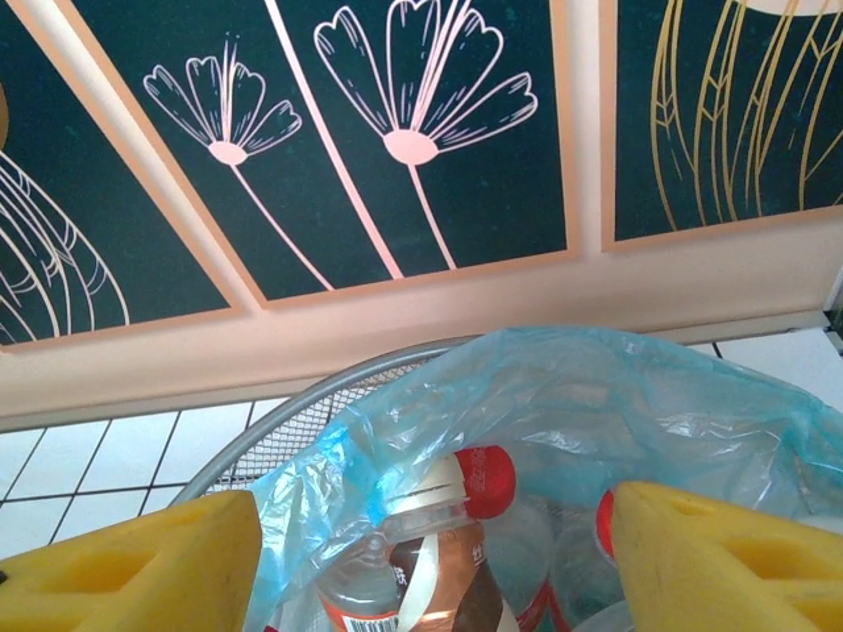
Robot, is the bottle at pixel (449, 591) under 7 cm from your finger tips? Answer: no
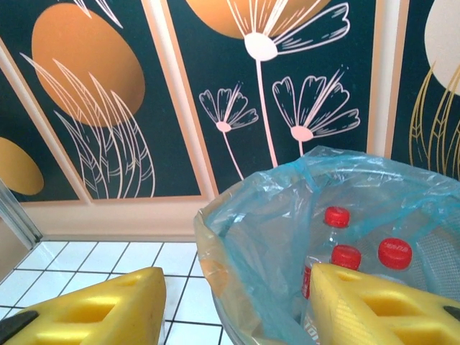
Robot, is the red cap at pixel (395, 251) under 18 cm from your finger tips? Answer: no
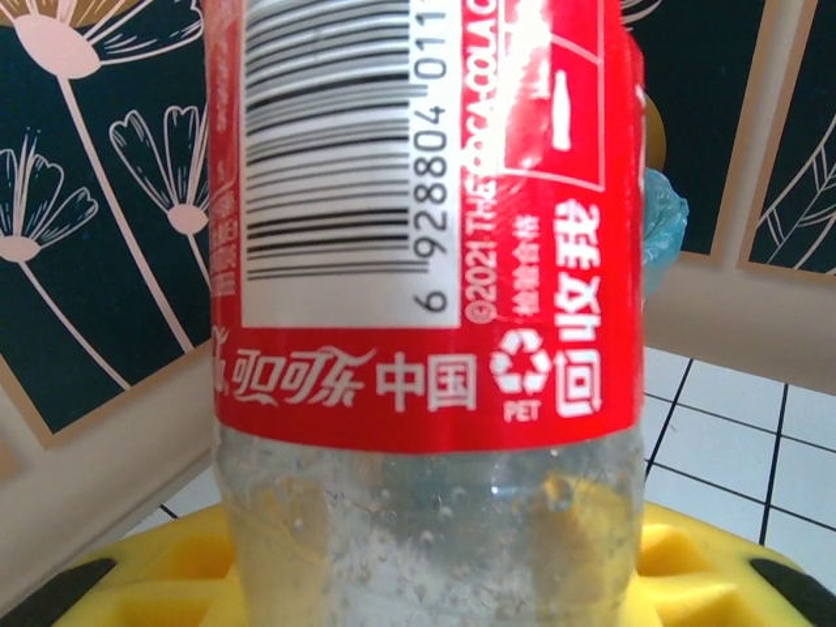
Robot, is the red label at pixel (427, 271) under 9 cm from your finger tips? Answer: yes
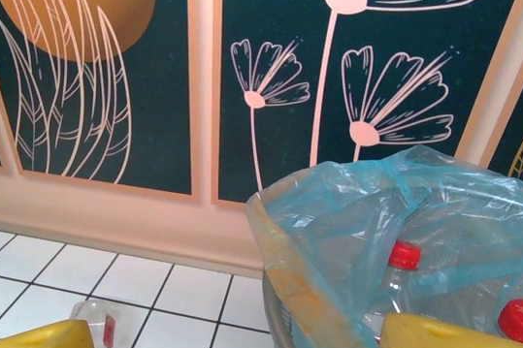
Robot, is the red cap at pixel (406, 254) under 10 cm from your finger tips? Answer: no
